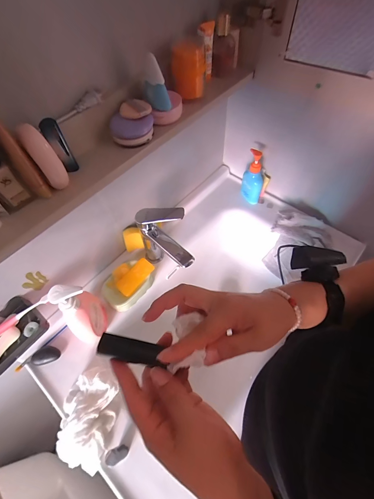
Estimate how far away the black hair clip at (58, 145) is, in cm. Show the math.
Edge pixels: (44, 117), (72, 172)
True size ~ 9.1 cm
Size in pixels = sqrt((72 - 44)**2 + (172 - 117)**2) = 62 px
Focal length ~ 250 px
Distance = focal length * true size / size in pixels = 250 * 9.1 / 62 = 36.7 cm
